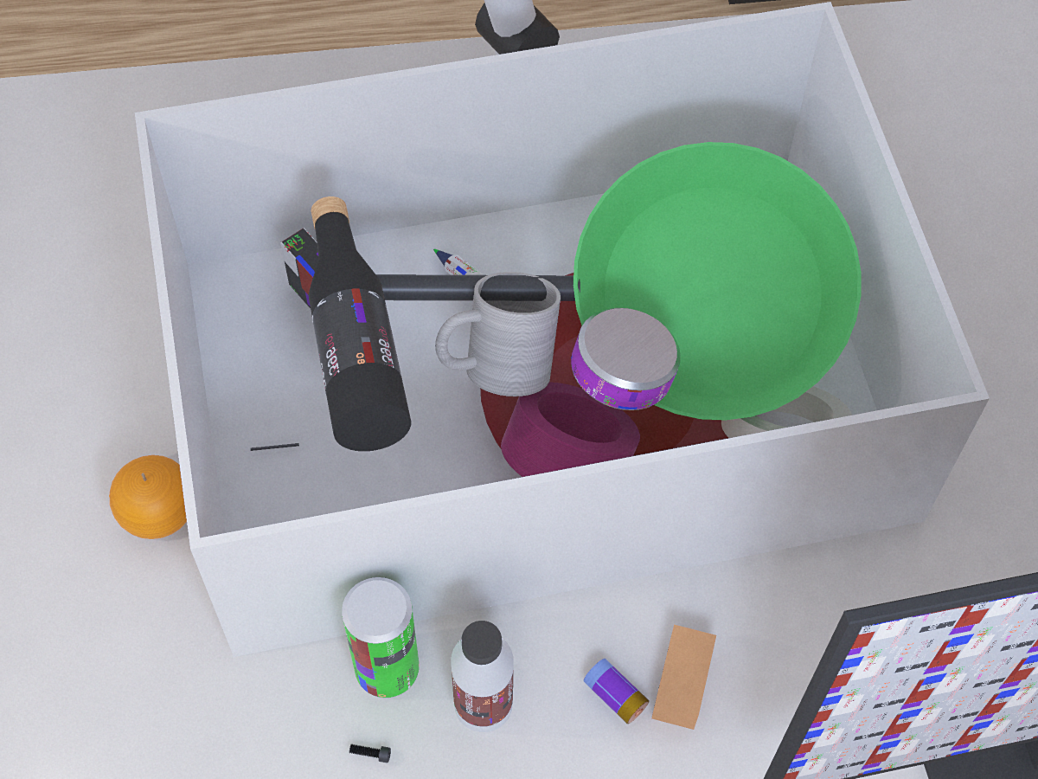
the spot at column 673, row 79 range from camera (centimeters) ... 148
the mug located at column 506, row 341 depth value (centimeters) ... 135
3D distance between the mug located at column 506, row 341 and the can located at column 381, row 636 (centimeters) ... 26
